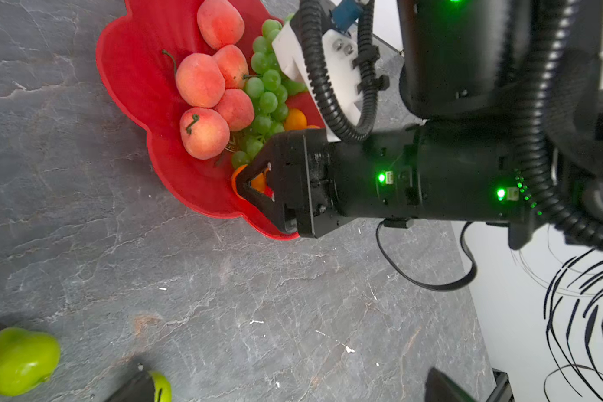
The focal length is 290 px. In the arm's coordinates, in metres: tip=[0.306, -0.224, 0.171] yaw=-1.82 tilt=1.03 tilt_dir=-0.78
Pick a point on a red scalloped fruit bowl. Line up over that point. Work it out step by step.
Red scalloped fruit bowl: pixel (143, 43)
Where the gripper would land: (145, 356)
Gap right in the picture ≈ -0.048 m
Gap up in the picture ≈ 0.222 m
Picture right, in the arm's axes = (cos(yaw), sin(yaw)) = (cos(-1.82), sin(-1.82)) = (-0.247, -0.969)
Picture up, in the arm's axes = (-sin(yaw), cos(yaw)) = (0.969, -0.247)
Move = gap right × picture right + gap up × picture up = -0.048 × (-0.247, -0.969) + 0.222 × (0.969, -0.247) = (0.227, -0.008) m
Target = tip + move = (0.306, -0.224) + (0.227, -0.008) = (0.533, -0.232) m
Length of the move = √(0.227² + (-0.008)²) = 0.227 m
Lined up before moving (within 0.02 m)? 0.227 ≥ 0.02, so no
